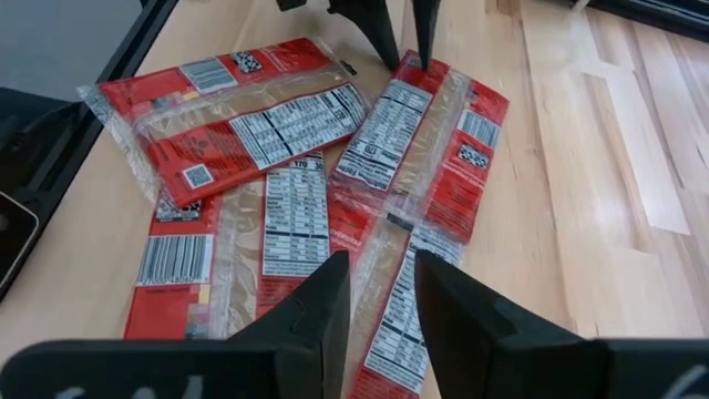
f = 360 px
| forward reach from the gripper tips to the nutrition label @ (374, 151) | 154 millimetres. |
